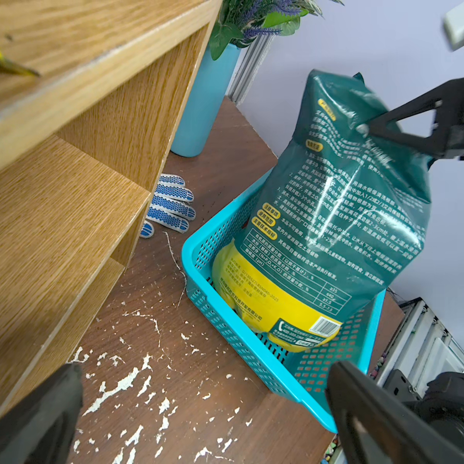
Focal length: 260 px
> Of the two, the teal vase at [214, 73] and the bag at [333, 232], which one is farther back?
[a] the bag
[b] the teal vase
b
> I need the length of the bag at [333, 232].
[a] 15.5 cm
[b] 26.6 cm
b
